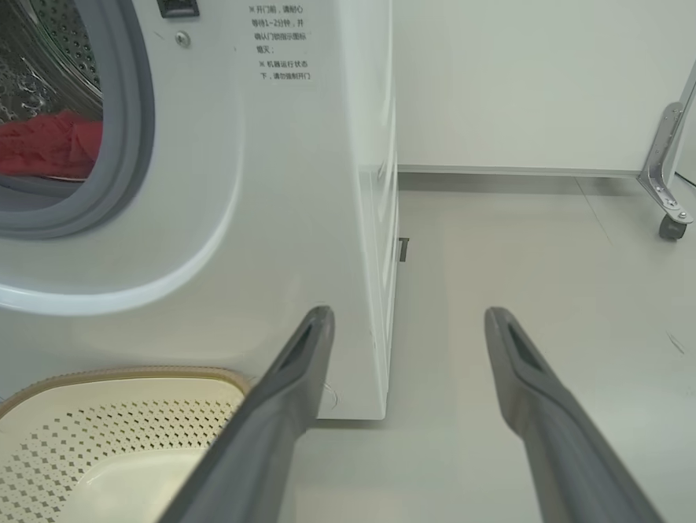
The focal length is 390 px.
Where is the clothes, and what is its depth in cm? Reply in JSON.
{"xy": [32, 146], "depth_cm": 33.1}
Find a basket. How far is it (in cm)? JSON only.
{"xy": [87, 465], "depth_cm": 43.9}
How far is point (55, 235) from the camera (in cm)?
31.1
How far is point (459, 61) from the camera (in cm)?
73.0
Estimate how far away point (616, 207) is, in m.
0.88
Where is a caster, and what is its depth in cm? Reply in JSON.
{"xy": [672, 228], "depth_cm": 76.9}
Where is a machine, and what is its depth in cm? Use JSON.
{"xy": [268, 197], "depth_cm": 26.0}
